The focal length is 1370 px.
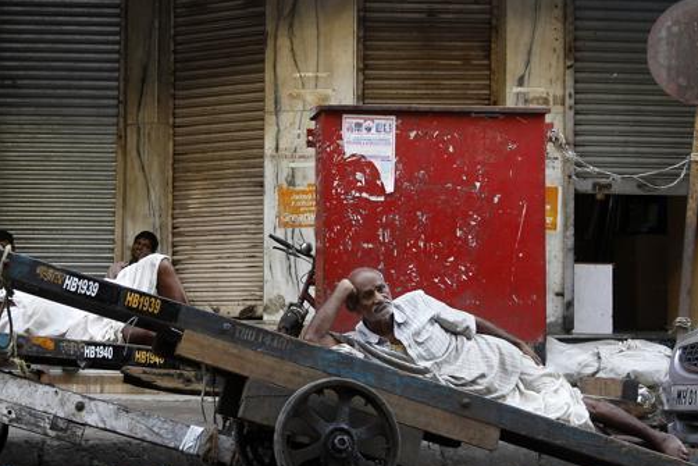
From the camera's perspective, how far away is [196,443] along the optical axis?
6.67m

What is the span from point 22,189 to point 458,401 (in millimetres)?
7172

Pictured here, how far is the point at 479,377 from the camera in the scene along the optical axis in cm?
650

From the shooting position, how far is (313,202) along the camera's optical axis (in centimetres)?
1160

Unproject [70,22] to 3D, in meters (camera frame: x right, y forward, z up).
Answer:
(-2.51, 12.29, 1.89)

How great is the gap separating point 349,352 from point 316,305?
263 cm

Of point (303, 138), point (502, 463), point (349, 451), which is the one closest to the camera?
point (349, 451)

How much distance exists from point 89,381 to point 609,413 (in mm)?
5241

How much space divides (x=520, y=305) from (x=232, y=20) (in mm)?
4257

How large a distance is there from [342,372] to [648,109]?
6.69 metres

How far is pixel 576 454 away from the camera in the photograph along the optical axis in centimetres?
622

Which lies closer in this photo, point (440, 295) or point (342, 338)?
point (342, 338)

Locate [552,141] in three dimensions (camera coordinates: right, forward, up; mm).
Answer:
(1672, 11316, 754)

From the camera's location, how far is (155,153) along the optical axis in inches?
487

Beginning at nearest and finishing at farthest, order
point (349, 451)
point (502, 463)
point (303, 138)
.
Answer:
point (349, 451) → point (502, 463) → point (303, 138)

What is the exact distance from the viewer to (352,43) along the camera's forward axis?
38.2ft

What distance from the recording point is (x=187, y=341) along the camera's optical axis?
5.85m

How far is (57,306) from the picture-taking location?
26.6 ft

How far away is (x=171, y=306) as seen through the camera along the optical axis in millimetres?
5898

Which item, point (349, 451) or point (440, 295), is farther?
point (440, 295)

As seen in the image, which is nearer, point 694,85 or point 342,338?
point 342,338

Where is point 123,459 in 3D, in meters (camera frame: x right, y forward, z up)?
(-1.27, 7.70, -1.27)

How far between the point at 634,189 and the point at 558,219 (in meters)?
0.73
